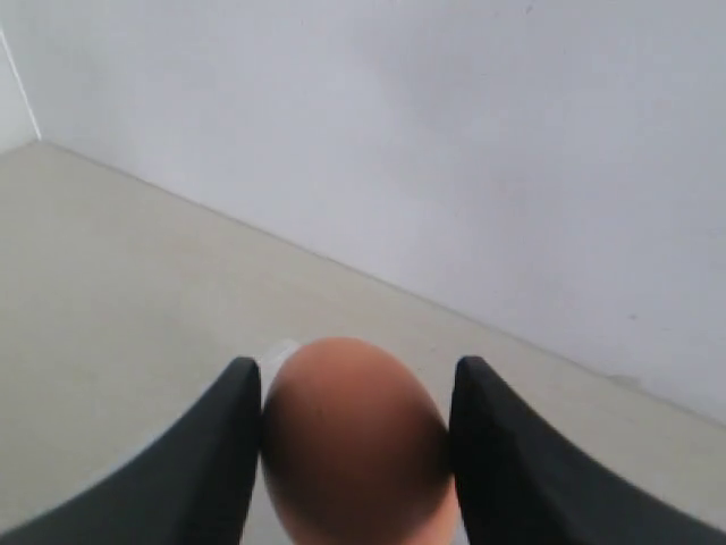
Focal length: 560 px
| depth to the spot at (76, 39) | 652 mm |
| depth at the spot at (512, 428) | 88 mm |
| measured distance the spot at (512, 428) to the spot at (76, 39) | 717 mm |
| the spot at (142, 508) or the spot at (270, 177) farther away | the spot at (270, 177) |
